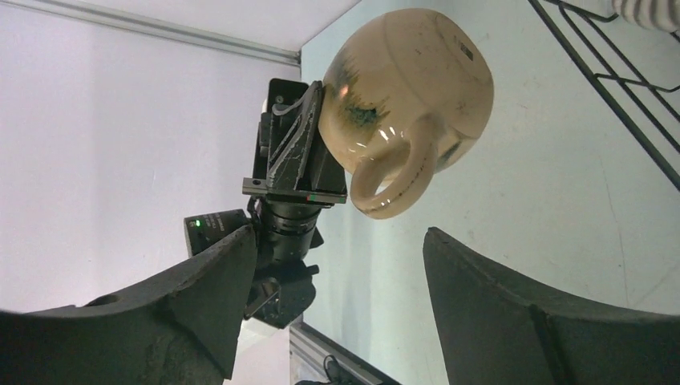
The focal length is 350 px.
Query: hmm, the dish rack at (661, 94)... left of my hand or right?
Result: Right, no doubt.
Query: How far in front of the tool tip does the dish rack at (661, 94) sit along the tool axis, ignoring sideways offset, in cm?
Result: Approximately 17.6 cm.
